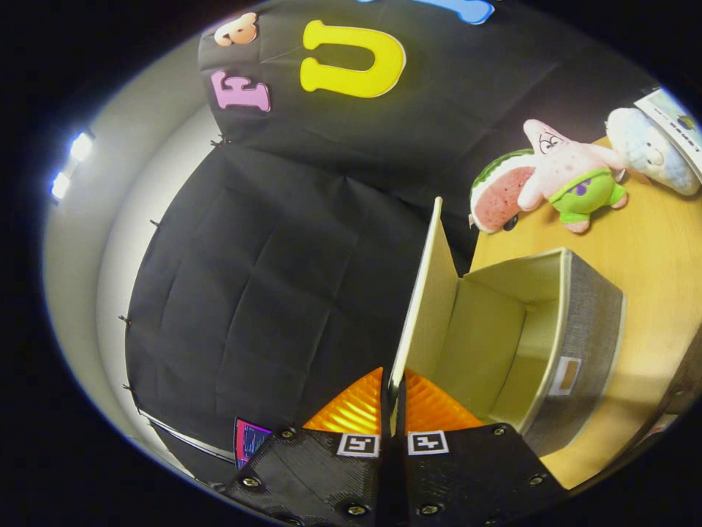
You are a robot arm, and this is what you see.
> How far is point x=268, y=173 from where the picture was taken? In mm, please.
Maybe 1045 millimetres.
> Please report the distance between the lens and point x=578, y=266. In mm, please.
Roughly 140 millimetres.
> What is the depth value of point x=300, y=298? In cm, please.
I'd say 92.3 centimetres.
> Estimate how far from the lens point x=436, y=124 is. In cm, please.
That's 50.6 centimetres.
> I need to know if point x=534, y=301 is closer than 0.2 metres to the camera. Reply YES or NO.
NO
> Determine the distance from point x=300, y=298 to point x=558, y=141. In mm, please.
Roughly 962 millimetres in a straight line.
